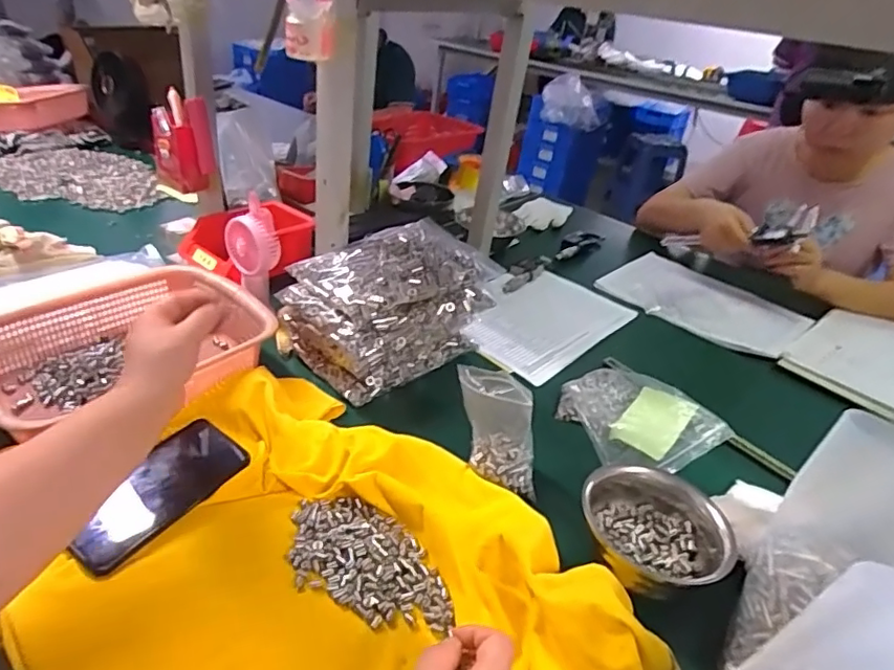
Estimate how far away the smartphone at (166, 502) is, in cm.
53.3
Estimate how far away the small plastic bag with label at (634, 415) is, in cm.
69.0
